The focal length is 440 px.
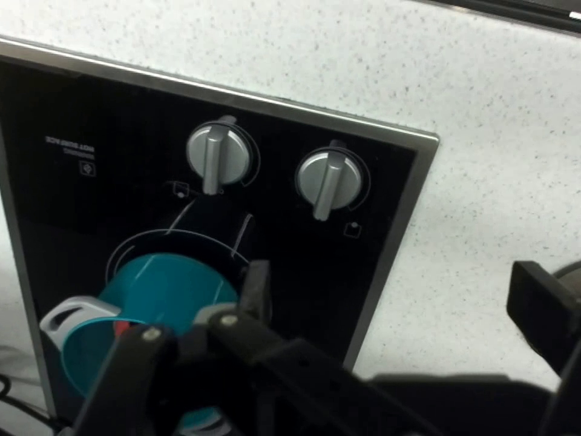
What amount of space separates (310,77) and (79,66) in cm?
14.4

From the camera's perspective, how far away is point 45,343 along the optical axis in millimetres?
432

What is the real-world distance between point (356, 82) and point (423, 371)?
0.846 ft

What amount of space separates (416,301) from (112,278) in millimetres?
233

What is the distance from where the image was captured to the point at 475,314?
33.9 cm

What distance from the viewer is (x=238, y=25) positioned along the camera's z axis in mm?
254

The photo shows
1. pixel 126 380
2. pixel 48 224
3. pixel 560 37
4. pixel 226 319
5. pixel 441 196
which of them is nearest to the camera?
pixel 126 380

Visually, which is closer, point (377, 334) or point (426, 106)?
point (426, 106)

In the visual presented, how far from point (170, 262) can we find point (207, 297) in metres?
0.039

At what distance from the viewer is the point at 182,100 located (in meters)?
0.279

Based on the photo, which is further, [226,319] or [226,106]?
[226,106]

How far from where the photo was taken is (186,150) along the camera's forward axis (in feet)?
0.962

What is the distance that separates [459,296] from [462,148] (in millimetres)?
121

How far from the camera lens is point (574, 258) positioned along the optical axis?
0.300 metres

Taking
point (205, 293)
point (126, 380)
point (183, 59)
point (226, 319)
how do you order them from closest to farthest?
point (126, 380) < point (226, 319) < point (183, 59) < point (205, 293)

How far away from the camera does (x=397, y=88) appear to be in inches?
10.14

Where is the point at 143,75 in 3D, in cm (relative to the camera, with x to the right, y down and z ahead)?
(-9.0, -8.7, 27.5)

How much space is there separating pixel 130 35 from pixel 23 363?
0.371 meters

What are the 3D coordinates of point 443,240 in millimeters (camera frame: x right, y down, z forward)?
(108, 16, 308)

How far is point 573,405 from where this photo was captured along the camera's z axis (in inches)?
2.98

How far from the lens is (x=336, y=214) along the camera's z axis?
0.307 metres

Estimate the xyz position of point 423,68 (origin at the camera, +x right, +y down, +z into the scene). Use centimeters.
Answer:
(7.6, -8.5, 24.9)

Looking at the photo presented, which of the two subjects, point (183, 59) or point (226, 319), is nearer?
point (226, 319)
